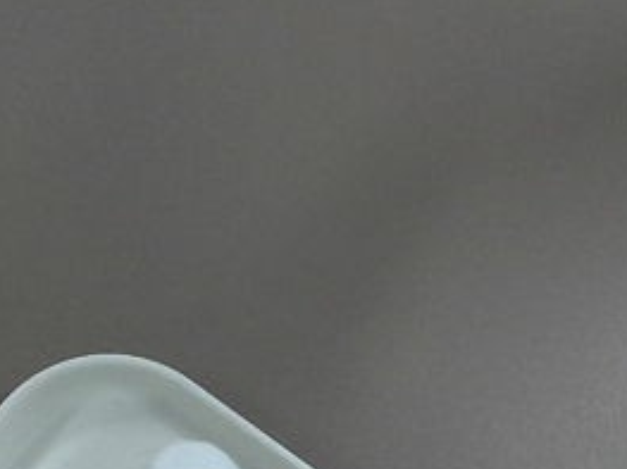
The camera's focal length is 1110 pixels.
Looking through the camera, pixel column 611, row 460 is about 12.3 in away.
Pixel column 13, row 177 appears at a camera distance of 12.2 in.
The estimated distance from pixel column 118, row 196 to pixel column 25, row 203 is 1.0 in.
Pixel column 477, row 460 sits 12.0 in from the camera.
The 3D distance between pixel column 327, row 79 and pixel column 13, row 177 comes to 4.0 in.
